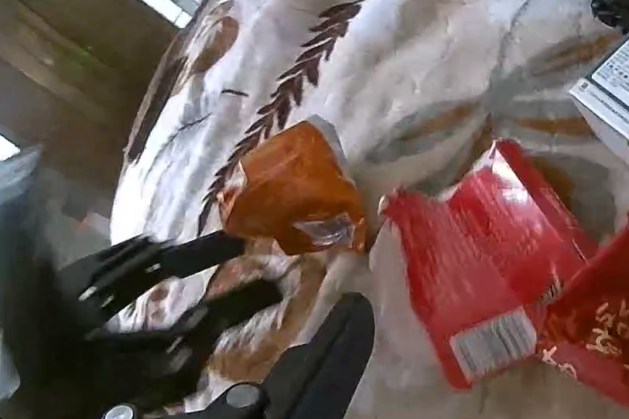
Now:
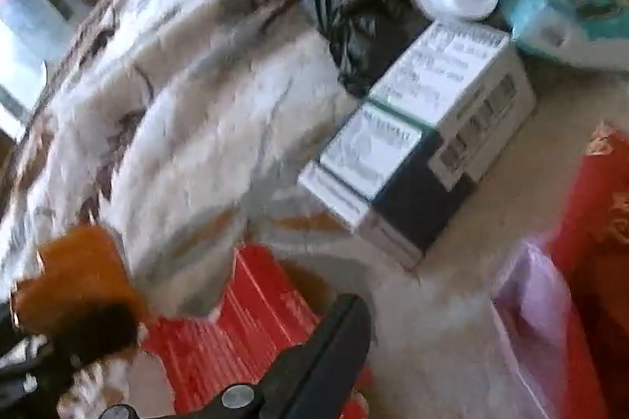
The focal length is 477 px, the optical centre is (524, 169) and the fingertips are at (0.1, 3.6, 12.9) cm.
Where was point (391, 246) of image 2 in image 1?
out of view
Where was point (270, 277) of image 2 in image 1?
[527, 171]
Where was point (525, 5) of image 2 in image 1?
out of view
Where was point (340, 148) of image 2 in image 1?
[612, 69]
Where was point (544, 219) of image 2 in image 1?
out of view
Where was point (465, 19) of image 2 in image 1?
out of view
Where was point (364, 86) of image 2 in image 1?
[619, 15]
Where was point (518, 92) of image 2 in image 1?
out of view
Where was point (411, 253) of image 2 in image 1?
out of view
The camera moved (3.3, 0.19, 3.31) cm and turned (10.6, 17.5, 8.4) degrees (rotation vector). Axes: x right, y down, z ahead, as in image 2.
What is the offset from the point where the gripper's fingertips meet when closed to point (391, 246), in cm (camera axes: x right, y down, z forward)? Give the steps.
Match in image 1: out of view, so can't triangulate
Estimated depth ≈ 13.7 cm
Right of the camera ≈ -4.0 cm
Down from the camera ≈ 2.3 cm
From the fingertips = (right, down, depth) − fingertips = (-4.0, 2.3, 13.7) − (0.1, 3.6, 12.9) = (-4.1, -1.3, 0.8) cm
Would closing now pinch that exact spot? maybe
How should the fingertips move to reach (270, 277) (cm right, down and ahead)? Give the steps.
Match in image 1: (527, 171)
Lens distortion: too large to triangulate
Estimated depth ≈ 14.0 cm
Right of the camera ≈ -8.5 cm
Down from the camera ≈ 3.6 cm
From the fingertips = (right, down, depth) − fingertips = (-8.5, 3.6, 14.0) − (0.1, 3.6, 12.9) = (-8.6, 0.0, 1.1) cm
Would closing now pinch that exact spot? no
